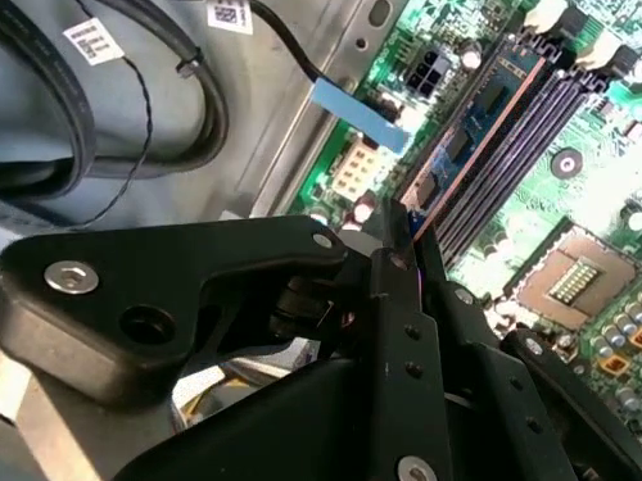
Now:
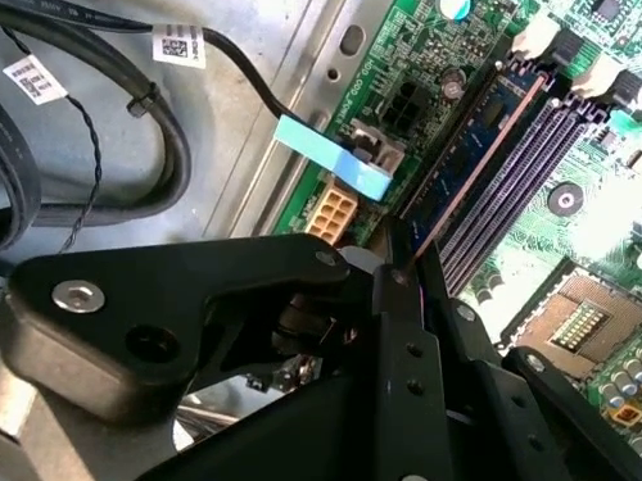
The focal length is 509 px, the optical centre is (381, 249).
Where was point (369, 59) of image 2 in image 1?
[395, 30]
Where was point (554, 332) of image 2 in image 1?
[551, 287]
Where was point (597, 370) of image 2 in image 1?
[590, 322]
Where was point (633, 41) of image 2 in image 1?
[632, 20]
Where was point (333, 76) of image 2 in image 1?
[361, 45]
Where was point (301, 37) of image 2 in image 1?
[332, 9]
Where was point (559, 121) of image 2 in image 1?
[563, 90]
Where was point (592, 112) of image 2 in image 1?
[593, 82]
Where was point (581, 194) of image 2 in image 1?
[580, 159]
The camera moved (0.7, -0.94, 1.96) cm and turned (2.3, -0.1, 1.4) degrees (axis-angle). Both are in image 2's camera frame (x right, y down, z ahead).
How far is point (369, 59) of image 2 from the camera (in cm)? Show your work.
Same point in image 1: (395, 30)
Lens distortion: small
Corrected for the turn = (395, 30) rotated by (-2.3, 0.1, -1.4) degrees = (391, 54)
Disparity in x = 391 − 369 = 22 px
Pixels from centre = 391 − 381 = 10 px
Depth = (focal length × move right − pixels from centre × move ahead) / disparity = (509 × 0.7 − 10 × 1.96) / 22 = (356.3 − 19.6) / 22 = 336.7 / 22 = 15.3 cm
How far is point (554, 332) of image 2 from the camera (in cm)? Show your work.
Same point in image 1: (551, 287)
Lens distortion: small
Corrected for the turn = (551, 287) rotated by (-2.3, 0.1, -1.4) degrees = (554, 303)
Disparity in y = 303 − 332 = -29 px
Pixels from centre = 303 − 249 = 54 px
Depth = (focal length × move down − pixels from centre × move ahead) / disparity = (509 × (-0.94) − 54 × 1.96) / (-29) = (-478.46 − 105.84) / (-29) = -584.3 / (-29) = 20.1 cm
